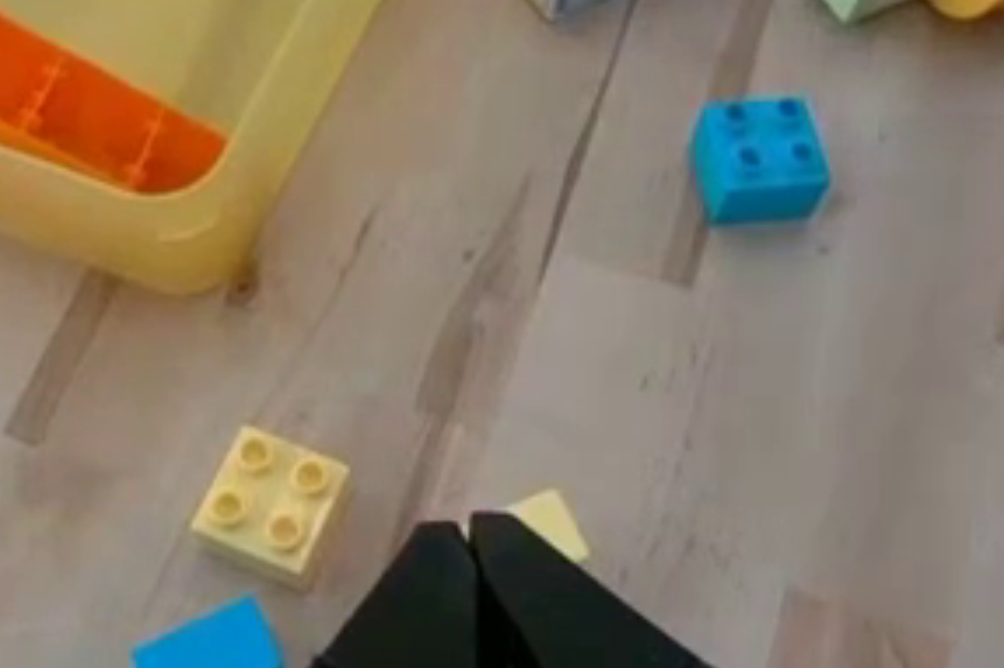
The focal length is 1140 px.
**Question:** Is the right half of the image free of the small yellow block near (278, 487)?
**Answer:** yes

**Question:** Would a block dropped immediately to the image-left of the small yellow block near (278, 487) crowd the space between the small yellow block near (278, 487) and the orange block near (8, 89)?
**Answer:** yes

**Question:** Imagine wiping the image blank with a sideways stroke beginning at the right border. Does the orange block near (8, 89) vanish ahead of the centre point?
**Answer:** no

